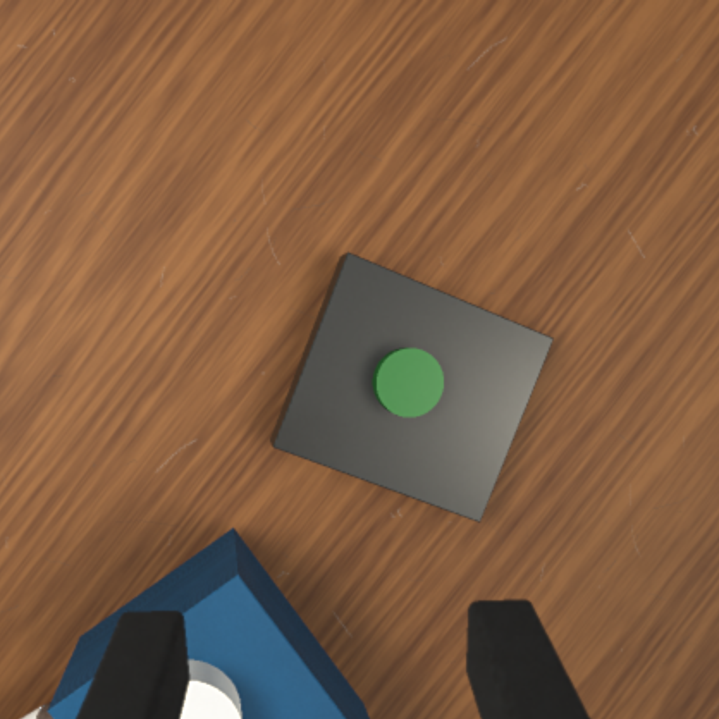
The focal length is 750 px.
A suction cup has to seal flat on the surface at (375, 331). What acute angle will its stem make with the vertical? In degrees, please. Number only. 0
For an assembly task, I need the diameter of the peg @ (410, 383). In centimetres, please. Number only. 3
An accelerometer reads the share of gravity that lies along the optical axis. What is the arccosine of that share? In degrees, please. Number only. 11
